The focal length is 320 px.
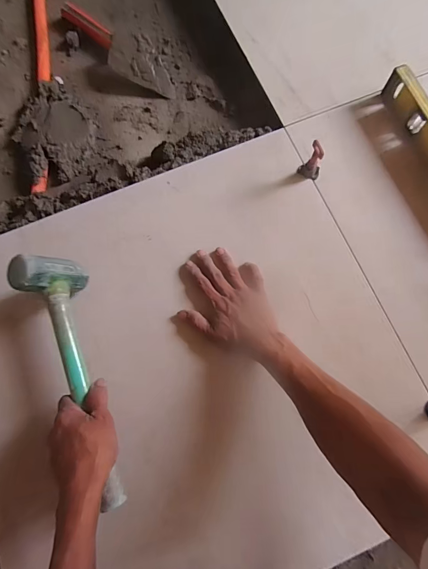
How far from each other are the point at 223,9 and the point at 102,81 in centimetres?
27.1

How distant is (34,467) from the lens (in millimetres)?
462

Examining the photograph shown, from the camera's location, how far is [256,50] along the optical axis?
0.591 meters

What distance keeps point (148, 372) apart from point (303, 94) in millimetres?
529

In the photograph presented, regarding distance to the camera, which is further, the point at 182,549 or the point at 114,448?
the point at 182,549

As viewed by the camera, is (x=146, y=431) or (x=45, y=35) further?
(x=45, y=35)

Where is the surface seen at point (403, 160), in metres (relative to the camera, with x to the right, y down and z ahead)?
(0.313, -0.205, 0.522)

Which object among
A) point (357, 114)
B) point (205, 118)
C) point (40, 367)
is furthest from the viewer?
point (205, 118)

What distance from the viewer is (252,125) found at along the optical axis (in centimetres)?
58.7

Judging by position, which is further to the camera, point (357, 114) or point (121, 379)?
point (357, 114)

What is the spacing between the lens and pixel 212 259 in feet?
1.592

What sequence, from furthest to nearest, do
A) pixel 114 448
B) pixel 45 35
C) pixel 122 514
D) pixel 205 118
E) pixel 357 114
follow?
pixel 45 35 > pixel 205 118 > pixel 357 114 > pixel 122 514 > pixel 114 448

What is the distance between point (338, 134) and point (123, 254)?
1.304ft

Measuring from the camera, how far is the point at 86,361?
45.0cm

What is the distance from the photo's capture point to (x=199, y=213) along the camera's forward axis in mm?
533

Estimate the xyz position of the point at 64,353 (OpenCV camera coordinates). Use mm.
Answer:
(-188, 87, 416)

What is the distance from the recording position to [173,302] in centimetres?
48.8

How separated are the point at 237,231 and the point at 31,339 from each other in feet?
1.156

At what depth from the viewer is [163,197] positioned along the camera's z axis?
53.0 centimetres

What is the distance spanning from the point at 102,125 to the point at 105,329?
0.403 metres

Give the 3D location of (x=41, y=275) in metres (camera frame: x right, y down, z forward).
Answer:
(-0.214, -0.012, 0.413)

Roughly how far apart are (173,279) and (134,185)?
170 millimetres

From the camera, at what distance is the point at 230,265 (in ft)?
1.569
